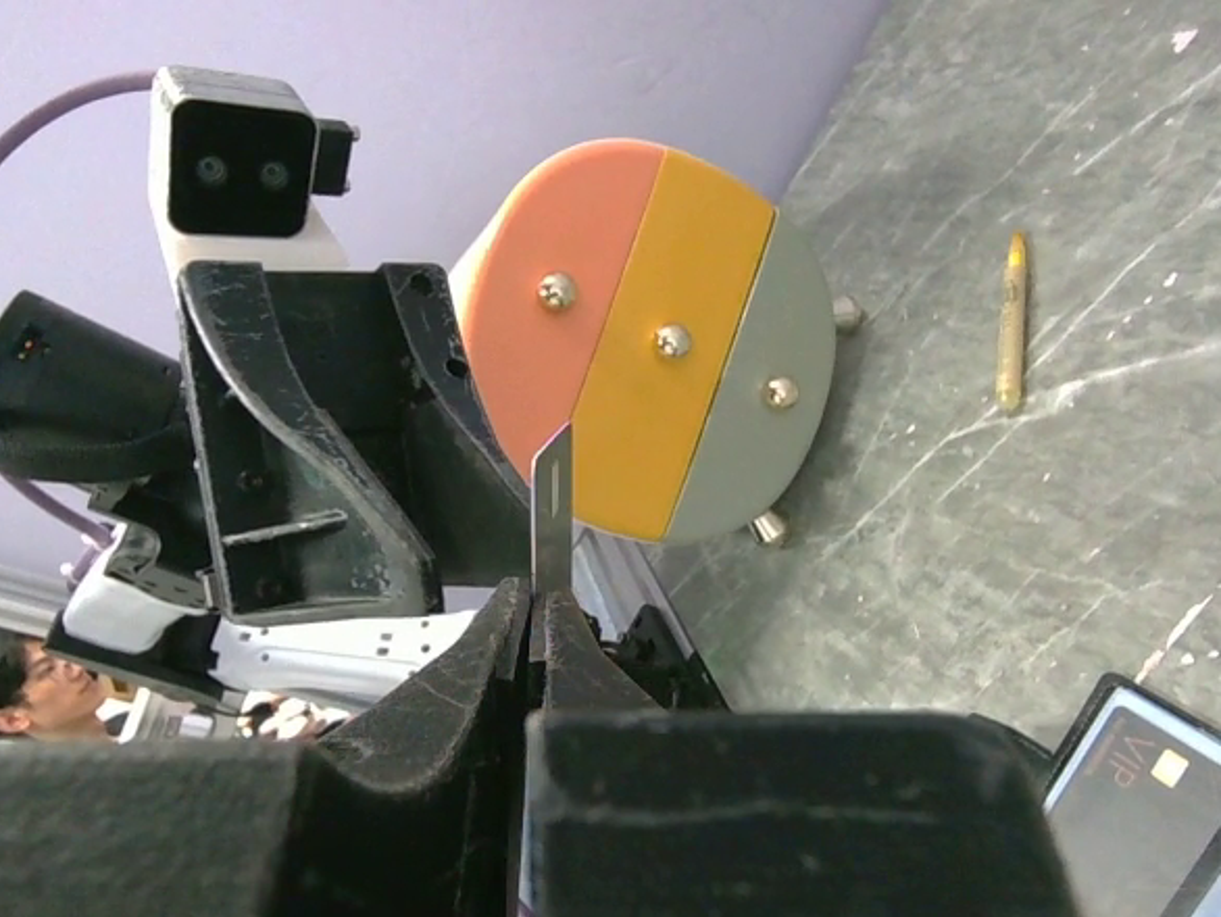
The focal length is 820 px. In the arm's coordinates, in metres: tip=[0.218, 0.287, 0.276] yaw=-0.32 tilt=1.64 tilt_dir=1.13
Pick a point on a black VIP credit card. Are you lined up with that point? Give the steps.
Black VIP credit card: pixel (1134, 797)
Where the gripper would land if lowered straight down: right of the image
Error right in the image ≈ -0.044 m
Error up in the image ≈ 0.041 m
Image right, in the arm's axes = (cos(yaw), sin(yaw)) = (cos(-0.32), sin(-0.32)) = (0.949, -0.315)
Image up, in the arm's axes = (-sin(yaw), cos(yaw)) = (0.315, 0.949)
Move = error right · image right + error up · image up = -0.044 · (0.949, -0.315) + 0.041 · (0.315, 0.949) = (-0.029, 0.053) m
New position = tip + move = (0.218, 0.287) + (-0.029, 0.053) = (0.189, 0.340) m
Distance to move = √((-0.029)² + 0.053²) = 0.060 m
Lined up (within 0.02 m)? 0.060 ≥ 0.02, so no
